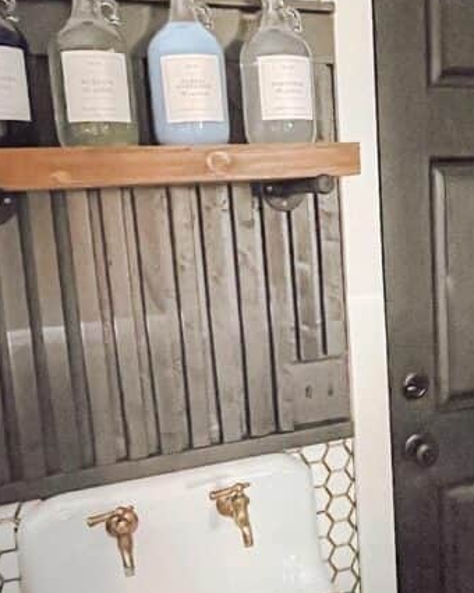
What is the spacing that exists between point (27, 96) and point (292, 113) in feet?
1.25

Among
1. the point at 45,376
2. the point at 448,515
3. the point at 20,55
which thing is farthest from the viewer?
the point at 448,515

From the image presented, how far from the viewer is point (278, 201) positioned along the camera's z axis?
4.58ft

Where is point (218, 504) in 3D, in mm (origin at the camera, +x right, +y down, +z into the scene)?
(-30, 372, 1348)

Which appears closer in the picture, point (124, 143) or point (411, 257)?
point (124, 143)

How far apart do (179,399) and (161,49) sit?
1.97ft

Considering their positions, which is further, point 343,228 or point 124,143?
point 343,228

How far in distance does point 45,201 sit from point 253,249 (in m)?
0.36

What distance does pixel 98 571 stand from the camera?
4.27 ft

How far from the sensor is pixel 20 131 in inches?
44.0

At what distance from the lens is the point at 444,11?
1483 mm

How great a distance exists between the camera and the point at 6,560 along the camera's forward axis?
52.2 inches

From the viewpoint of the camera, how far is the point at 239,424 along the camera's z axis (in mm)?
1426

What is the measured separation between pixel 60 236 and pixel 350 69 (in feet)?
2.01

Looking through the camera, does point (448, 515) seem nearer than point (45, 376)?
No

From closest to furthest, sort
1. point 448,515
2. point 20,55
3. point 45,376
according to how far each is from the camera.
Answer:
point 20,55 < point 45,376 < point 448,515

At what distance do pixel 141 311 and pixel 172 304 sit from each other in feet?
0.18

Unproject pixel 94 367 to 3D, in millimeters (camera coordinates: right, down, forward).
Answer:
(-241, 125, 1346)

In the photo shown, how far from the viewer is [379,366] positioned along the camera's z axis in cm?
150

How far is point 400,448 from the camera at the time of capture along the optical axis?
1.55 meters

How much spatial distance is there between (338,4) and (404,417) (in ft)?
2.71

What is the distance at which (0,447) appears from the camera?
4.30ft

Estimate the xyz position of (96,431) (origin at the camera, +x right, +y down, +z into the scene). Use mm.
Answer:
(-239, 239, 1354)
